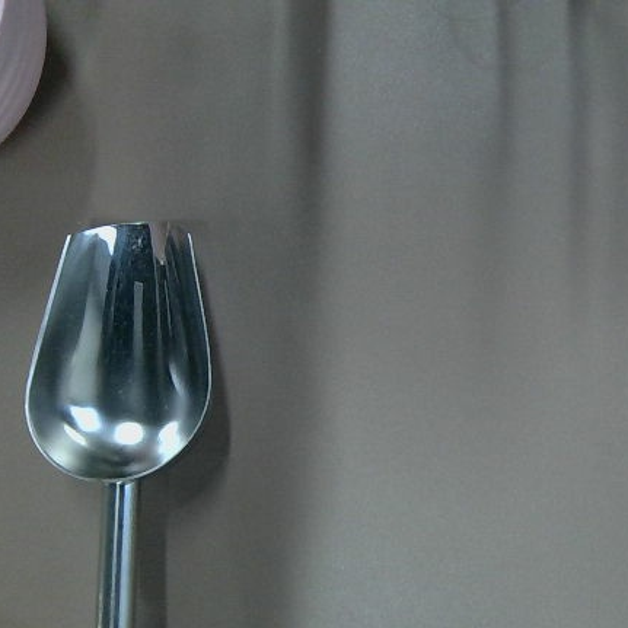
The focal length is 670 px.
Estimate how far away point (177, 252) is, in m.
0.386
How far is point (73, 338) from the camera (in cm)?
36.3
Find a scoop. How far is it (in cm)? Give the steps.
Position in the image: (117, 392)
Opposite edges: (26, 419), (173, 458)
Size in the image = √((173 - 26)² + (458 - 419)²) = 152 px
Real size ≈ 7.9 cm
Distance = focal length × real size / size in the image = 670 × 7.9 / 152 = 34.8 cm
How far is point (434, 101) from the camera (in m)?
0.396
